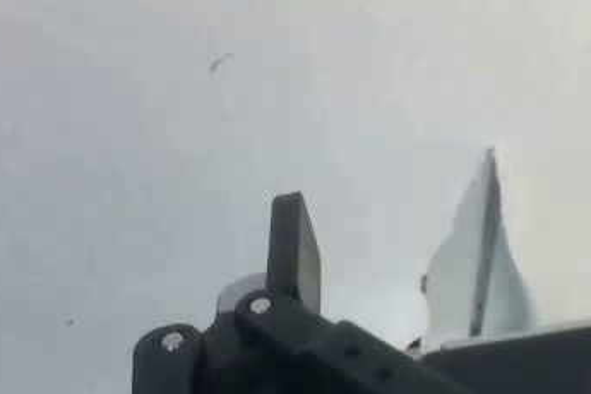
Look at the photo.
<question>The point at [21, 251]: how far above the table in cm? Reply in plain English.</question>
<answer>It's 0.0 cm up.</answer>
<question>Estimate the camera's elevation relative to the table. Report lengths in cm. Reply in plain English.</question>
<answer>It's 48.6 cm up.</answer>
